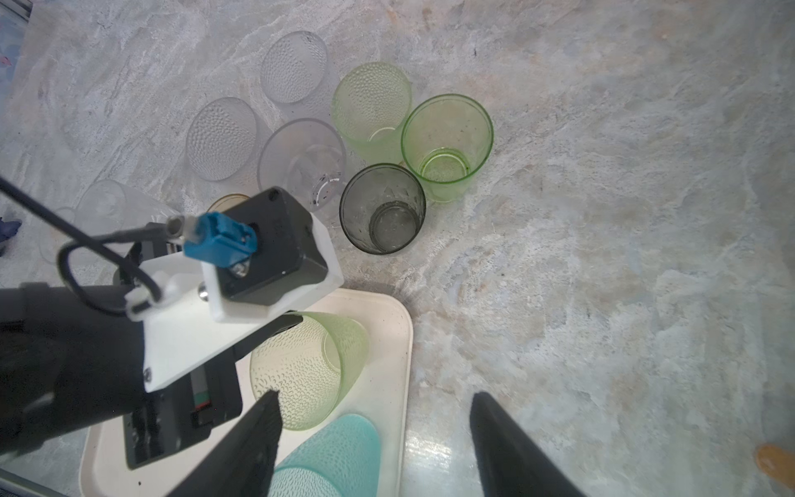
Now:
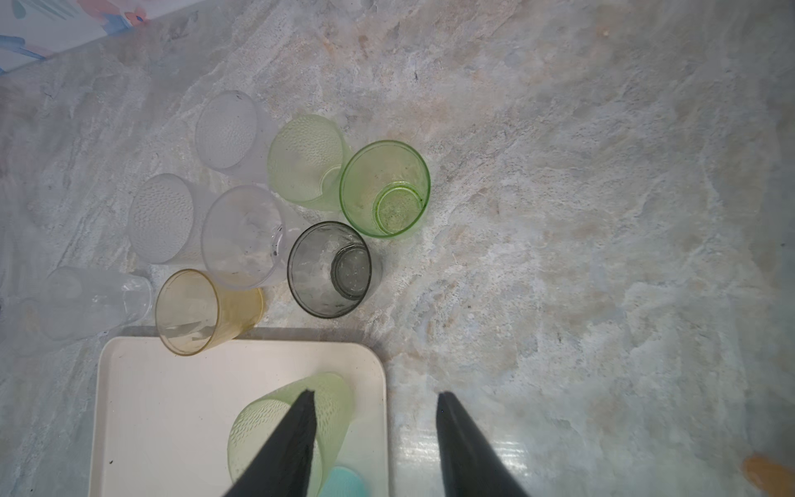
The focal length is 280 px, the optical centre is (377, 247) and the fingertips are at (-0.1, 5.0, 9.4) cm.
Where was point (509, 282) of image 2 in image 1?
[545, 256]
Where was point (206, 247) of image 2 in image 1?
[262, 173]
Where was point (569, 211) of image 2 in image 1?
[611, 196]
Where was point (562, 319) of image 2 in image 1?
[593, 297]
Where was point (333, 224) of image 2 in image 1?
[391, 167]
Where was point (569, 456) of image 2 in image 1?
[586, 427]
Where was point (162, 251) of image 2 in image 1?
[217, 171]
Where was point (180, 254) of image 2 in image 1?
[234, 176]
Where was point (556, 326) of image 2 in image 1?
[586, 302]
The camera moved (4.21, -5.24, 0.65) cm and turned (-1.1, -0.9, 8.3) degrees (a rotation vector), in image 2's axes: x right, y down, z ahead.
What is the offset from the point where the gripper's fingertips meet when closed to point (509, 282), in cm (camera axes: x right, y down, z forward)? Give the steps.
Match in image 1: (545, 256)
Lens distortion: small
Without the rotation = (545, 256) rotated by (1.1, 0.9, -8.3) degrees = (550, 226)
Disparity in y = 226 - 282 = -56 px
Pixels from centre = 226 - 247 = -21 px
Depth = (focal length * move down - pixels from centre * move ahead) / disparity = (280 * (-5.24) - (-21) * 0.65) / (-56) = (-1467.2 - (-13.65)) / (-56) = -1453.55 / (-56) = 26.0 cm
Right of the camera ~ 12.4 cm
Down from the camera ~ 3.1 cm
From the fingertips = (right, down, depth) - fingertips = (12.4, 3.1, 26.0) - (-0.1, 5.0, 9.4) = (12.5, -1.9, 16.6) cm
Between the fingers? no
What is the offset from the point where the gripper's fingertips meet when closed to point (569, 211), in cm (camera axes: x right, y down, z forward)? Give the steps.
Match in image 1: (611, 196)
Lens distortion: small
Without the rotation = (611, 196) rotated by (1.1, 0.9, -8.3) degrees = (609, 155)
Disparity in y = 155 - 211 = -56 px
Pixels from centre = 155 - 247 = -92 px
Depth = (focal length * move down - pixels from centre * move ahead) / disparity = (280 * (-5.24) - (-92) * 0.65) / (-56) = (-1467.2 - (-59.8)) / (-56) = -1407.4 / (-56) = 25.1 cm
Right of the camera ~ 17.4 cm
Down from the camera ~ -3.1 cm
From the fingertips = (right, down, depth) - fingertips = (17.4, -3.1, 25.1) - (-0.1, 5.0, 9.4) = (17.5, -8.1, 15.7) cm
Between the fingers? no
